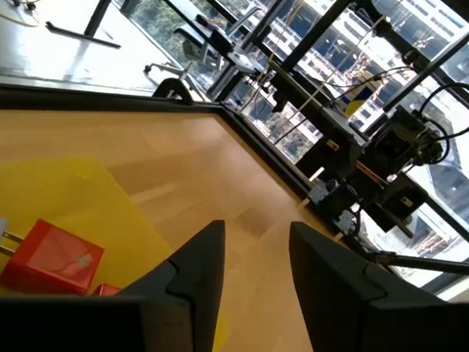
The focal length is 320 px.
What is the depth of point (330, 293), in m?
0.072
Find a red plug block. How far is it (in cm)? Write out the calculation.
Location: (53, 263)
Opposite edges: (16, 249), (90, 284)
Apparent size = sqrt((90 - 16)^2 + (284 - 249)^2) = 82 px
Physical size ≈ 5.5 cm
Depth = focal length * physical size / apparent size = 320 * 5.5 / 82 = 21.5 cm
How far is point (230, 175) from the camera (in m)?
0.590
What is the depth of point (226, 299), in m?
0.350
